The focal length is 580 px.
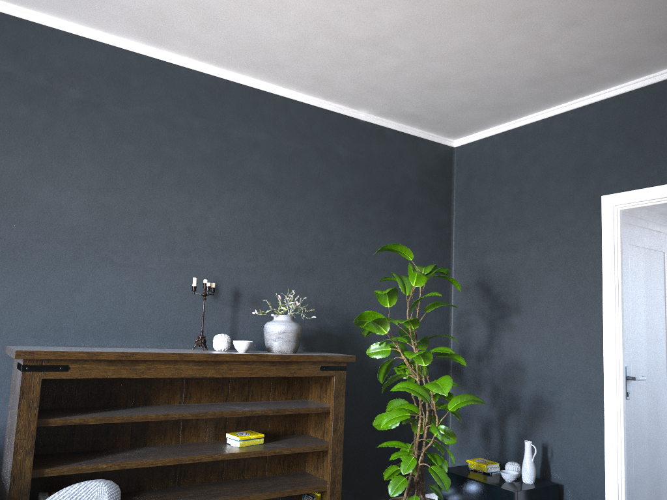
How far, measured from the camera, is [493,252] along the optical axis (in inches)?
179

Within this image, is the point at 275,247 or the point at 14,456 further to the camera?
the point at 275,247

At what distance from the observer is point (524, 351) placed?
421cm

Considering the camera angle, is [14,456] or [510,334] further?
[510,334]

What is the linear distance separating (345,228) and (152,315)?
61.2 inches

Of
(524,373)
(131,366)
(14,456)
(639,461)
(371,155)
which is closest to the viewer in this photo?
(14,456)

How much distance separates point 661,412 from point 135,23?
420 centimetres

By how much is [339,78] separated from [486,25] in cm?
108

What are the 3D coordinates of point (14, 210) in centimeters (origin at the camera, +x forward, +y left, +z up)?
(307, 170, 26)

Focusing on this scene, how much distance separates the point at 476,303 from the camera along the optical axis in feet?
15.2

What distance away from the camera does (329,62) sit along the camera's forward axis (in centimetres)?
365

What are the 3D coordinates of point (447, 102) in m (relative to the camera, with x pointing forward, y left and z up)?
(4.19, -0.82, 1.14)

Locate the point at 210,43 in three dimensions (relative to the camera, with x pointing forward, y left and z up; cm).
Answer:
(347, 74, 130)

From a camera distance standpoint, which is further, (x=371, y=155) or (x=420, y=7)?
(x=371, y=155)

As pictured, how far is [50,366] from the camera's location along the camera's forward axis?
2.73 meters

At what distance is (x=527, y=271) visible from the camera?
426 centimetres

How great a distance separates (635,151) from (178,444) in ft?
11.0

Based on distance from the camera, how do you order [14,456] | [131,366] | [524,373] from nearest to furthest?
[14,456], [131,366], [524,373]

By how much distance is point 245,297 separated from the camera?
379 centimetres

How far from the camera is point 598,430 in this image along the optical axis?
12.1ft

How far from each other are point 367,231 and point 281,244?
2.50 feet

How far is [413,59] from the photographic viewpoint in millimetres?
3558

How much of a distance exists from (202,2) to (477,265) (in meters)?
2.84
